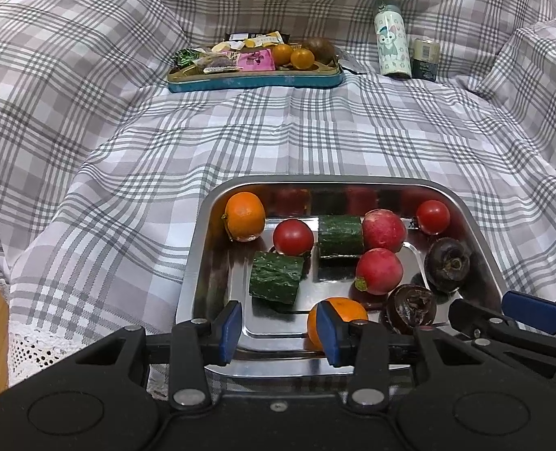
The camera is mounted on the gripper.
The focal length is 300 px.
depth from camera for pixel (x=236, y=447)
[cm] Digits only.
4
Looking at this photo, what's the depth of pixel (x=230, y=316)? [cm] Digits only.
12
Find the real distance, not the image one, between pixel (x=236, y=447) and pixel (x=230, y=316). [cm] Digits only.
7
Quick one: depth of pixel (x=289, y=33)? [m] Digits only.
0.58
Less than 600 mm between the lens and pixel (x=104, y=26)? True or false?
true
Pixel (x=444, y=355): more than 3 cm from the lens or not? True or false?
true
